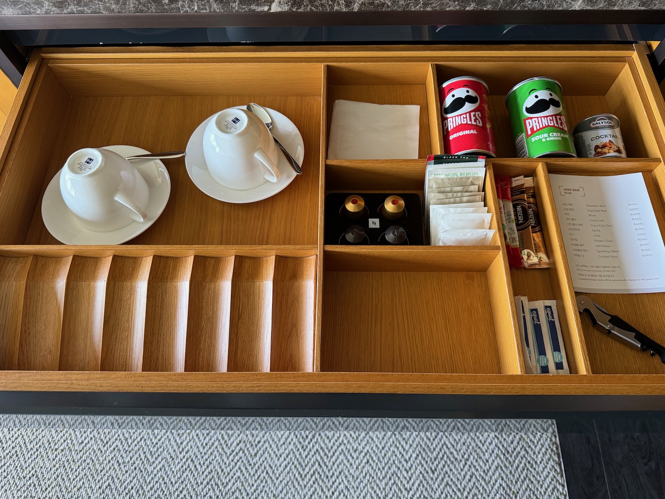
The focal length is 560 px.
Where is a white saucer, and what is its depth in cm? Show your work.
Location: (87, 236)
Opposite edges: (46, 227), (170, 183)
Size in the image = sqrt((170 - 46)^2 + (227 - 183)^2) = 132 px
True size ≈ 15.4 cm
Depth = focal length * true size / size in the image = 560 * 15.4 / 132 = 65.3 cm
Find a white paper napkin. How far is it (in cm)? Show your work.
Location: (373, 131)
Opposite edges: (330, 131), (419, 131)
Size in the image = 419 - 330 = 89 px
True size ≈ 11.6 cm
Depth = focal length * true size / size in the image = 560 * 11.6 / 89 = 73.0 cm
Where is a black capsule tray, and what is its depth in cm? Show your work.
Location: (373, 219)
Opposite edges: (325, 218), (421, 219)
Size in the image = sqrt((421 - 325)^2 + (219 - 218)^2) = 96 px
True size ≈ 11.4 cm
Depth = focal length * true size / size in the image = 560 * 11.4 / 96 = 66.5 cm
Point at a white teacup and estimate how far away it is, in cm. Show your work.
Location: (103, 190)
Opposite edges: (65, 163), (144, 219)
Size in the image = sqrt((144 - 65)^2 + (219 - 163)^2) = 97 px
True size ≈ 10.7 cm
Depth = focal length * true size / size in the image = 560 * 10.7 / 97 = 61.8 cm
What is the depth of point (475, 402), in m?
0.553
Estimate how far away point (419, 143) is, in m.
0.724
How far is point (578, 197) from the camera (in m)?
0.666
